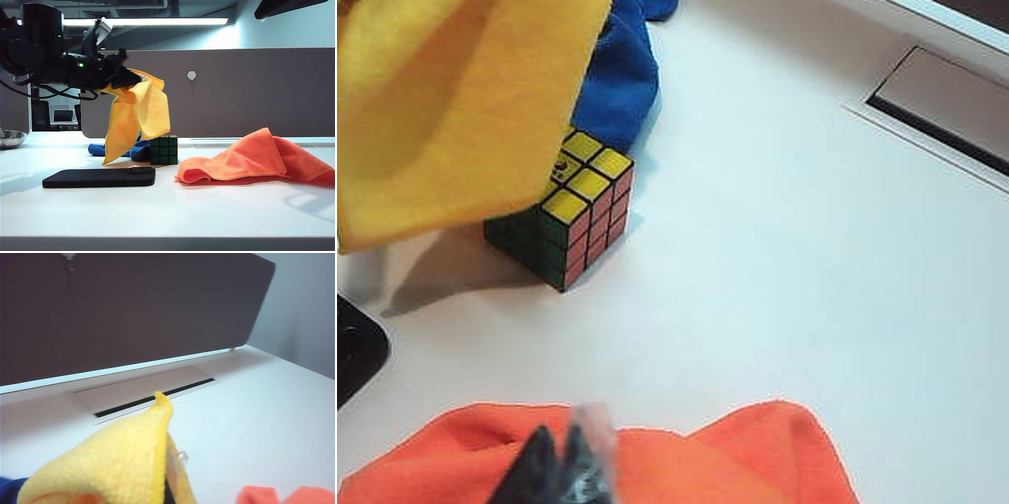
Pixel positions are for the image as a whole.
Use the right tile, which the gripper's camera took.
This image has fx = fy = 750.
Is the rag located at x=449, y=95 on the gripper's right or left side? left
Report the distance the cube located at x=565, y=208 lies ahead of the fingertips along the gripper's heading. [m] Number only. 0.234
